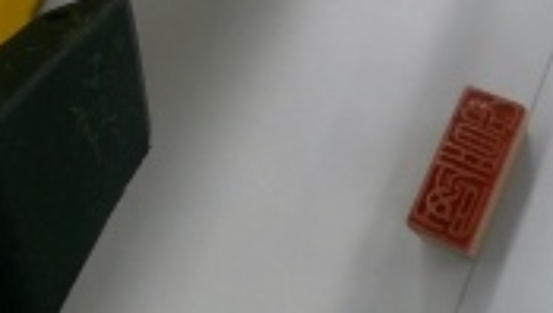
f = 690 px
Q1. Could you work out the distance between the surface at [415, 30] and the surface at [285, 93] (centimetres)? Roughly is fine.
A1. Around 4 centimetres

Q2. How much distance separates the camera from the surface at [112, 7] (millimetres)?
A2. Around 98 millimetres

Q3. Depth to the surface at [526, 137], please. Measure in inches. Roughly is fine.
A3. Around 7 inches

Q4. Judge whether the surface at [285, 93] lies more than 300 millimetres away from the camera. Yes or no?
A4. No

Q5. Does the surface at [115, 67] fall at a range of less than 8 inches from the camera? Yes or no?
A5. Yes

